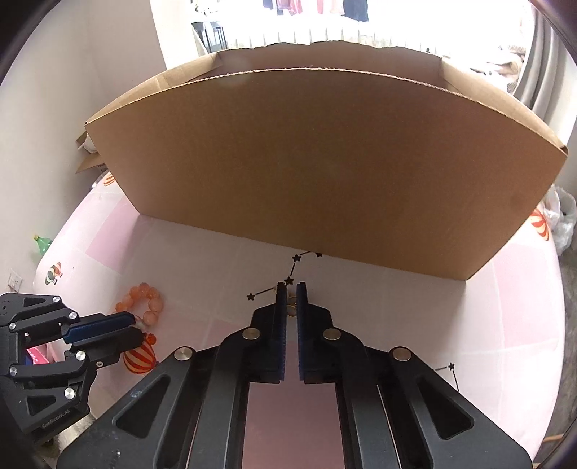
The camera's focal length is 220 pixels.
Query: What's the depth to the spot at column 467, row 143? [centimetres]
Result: Roughly 6.1 centimetres from the viewpoint.
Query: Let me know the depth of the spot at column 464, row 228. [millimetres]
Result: The camera is 95 millimetres from the spot at column 464, row 228.
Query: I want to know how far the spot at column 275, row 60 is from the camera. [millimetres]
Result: 221 millimetres, roughly.
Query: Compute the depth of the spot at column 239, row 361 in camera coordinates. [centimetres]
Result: The depth is 6.6 centimetres.
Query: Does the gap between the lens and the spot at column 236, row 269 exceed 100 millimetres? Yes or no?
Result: yes
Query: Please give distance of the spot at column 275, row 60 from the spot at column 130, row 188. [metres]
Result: approx 0.232 metres
